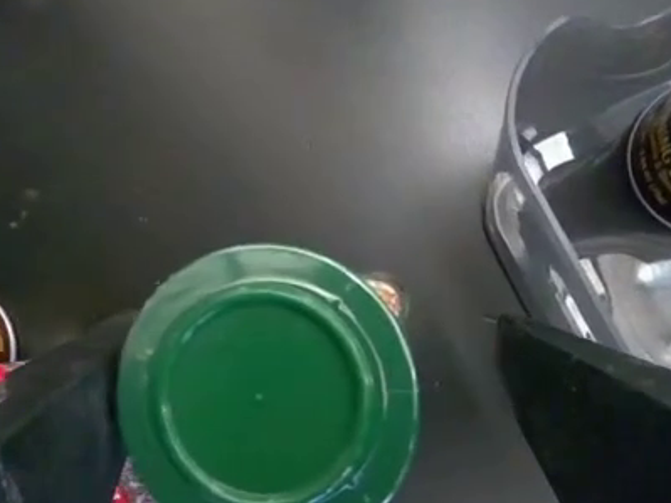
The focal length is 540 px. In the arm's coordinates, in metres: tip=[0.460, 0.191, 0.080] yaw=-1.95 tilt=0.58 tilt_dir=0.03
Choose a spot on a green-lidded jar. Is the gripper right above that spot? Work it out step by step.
Green-lidded jar: at (268, 389)
Going straight down, the gripper lands at: (325, 331)
Error right in the image ≈ -0.003 m
Error up in the image ≈ -0.009 m
Image right, in the arm's axes = (cos(yaw), sin(yaw)) = (cos(-1.95), sin(-1.95)) = (-0.370, -0.929)
Image up, in the arm's axes = (-sin(yaw), cos(yaw)) = (0.929, -0.370)
Move = error right * image right + error up * image up = -0.003 * (-0.370, -0.929) + (-0.009) * (0.929, -0.370) = (-0.007, 0.006) m
Target = tip + move = (0.460, 0.191) + (-0.007, 0.006) = (0.453, 0.197) m
Length of the move = sqrt((-0.007)^2 + 0.006^2) = 0.009 m
Lined up (within 0.02 m)? 0.009 < 0.02, so yes
